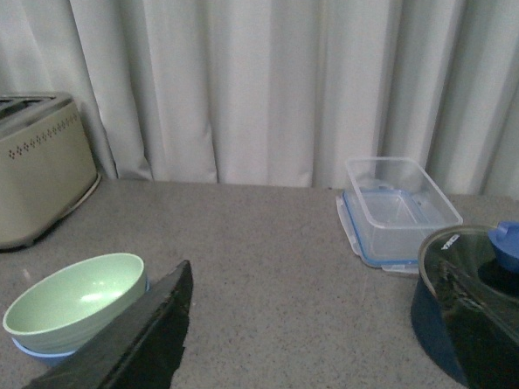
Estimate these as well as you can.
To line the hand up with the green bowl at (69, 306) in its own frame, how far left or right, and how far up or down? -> left by 24.9 cm and down by 24.5 cm
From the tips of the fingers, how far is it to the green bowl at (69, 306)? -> 40.3 cm
